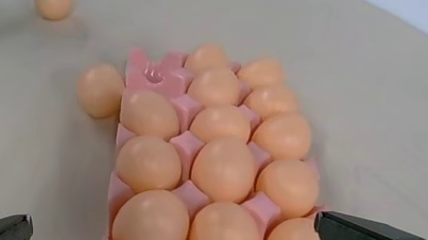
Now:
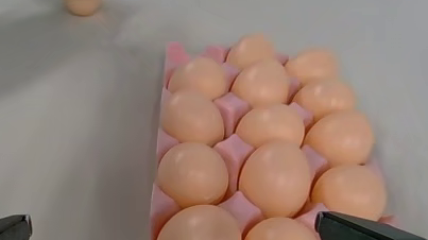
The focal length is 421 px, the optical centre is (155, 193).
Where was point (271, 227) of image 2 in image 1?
[216, 211]
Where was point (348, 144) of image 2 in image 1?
[289, 143]
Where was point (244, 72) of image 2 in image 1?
[199, 77]
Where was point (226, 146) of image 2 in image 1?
[180, 140]
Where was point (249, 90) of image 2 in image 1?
[202, 93]
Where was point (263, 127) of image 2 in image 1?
[214, 125]
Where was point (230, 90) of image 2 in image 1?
[186, 92]
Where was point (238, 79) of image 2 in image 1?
[193, 82]
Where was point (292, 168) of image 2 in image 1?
[238, 161]
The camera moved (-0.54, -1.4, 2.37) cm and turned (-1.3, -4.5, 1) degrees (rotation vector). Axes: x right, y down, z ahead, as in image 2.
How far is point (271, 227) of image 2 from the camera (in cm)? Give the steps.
In image 1: (216, 211)
Lens distortion: small
With the camera's turn undone = (216, 211) rotated by (1.3, 4.5, -1) degrees = (250, 200)
Parallax in y = 200 - 227 = -27 px
Pixels from centre = 200 - 193 = 7 px
Depth = (focal length × move down - pixels from centre × move ahead) / parallax = (421 × (-1.4) - 7 × 2.37) / (-27) = (-589.4 - 16.59) / (-27) = -605.99 / (-27) = 22.4 cm
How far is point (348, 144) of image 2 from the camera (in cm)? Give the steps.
In image 1: (289, 143)
Lens distortion: small
With the camera's turn undone = (289, 143) rotated by (1.3, 4.5, -1) degrees = (326, 129)
Parallax in x = 326 - 348 = -22 px
Pixels from centre = 326 - 155 = 171 px
Depth = (focal length × move right - pixels from centre × move ahead) / parallax = (421 × (-0.54) - 171 × 2.37) / (-22) = (-227.34 - 405.27) / (-22) = -632.61 / (-22) = 28.8 cm
